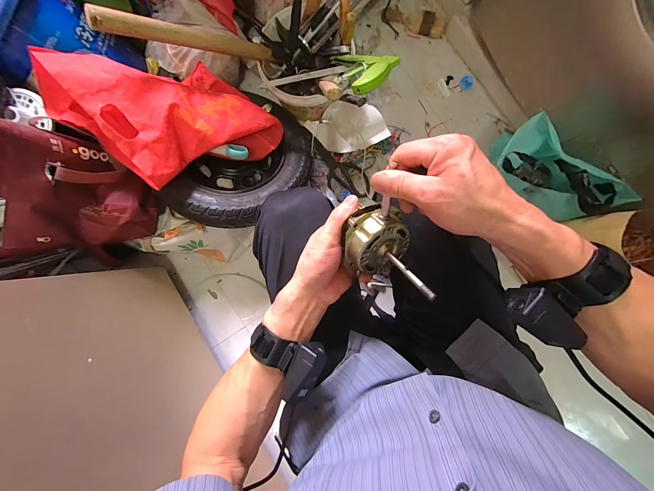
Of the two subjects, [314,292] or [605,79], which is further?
[605,79]

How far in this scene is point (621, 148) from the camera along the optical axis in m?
0.527

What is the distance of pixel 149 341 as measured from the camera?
0.651 m

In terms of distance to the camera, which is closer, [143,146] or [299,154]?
[143,146]

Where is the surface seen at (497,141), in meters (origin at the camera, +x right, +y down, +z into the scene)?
(0.456, -0.277, 0.740)

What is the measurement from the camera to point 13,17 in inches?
20.77

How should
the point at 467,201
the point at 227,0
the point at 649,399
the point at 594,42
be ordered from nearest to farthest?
the point at 467,201
the point at 649,399
the point at 594,42
the point at 227,0

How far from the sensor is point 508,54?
613 millimetres

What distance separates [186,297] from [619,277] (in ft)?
2.987

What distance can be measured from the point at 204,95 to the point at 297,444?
2.186 ft

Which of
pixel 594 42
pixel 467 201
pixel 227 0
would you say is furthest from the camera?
pixel 227 0

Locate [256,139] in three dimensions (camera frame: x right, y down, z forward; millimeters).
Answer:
(-169, -255, 663)

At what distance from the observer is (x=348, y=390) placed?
1.188 ft

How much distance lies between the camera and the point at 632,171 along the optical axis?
1.762 ft

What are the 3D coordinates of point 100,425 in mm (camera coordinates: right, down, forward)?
(-441, 350, 538)

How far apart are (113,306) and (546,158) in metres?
1.021

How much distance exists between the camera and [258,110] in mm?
651

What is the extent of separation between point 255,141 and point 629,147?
756 millimetres

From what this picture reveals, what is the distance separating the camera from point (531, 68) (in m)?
0.574

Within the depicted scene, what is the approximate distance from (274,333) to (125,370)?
1.595 ft

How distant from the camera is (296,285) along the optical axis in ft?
1.067

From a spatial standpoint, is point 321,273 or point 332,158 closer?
point 321,273

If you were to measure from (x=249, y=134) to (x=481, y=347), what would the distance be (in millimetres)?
612
